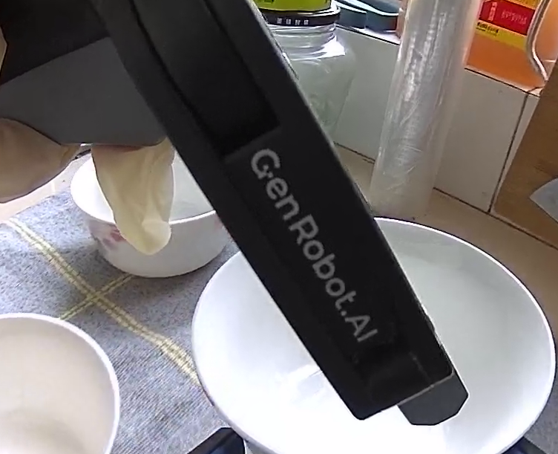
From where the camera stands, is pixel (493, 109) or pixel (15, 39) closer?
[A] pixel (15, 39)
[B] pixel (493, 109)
A
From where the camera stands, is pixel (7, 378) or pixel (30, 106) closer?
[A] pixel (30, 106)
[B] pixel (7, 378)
A
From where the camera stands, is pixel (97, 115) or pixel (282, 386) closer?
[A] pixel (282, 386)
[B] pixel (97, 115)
B
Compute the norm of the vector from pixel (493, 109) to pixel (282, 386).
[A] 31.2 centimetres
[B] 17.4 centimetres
A
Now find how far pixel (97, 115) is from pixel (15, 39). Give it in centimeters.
2.8 centimetres
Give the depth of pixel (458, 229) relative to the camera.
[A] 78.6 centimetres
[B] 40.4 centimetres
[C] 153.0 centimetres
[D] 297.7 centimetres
B
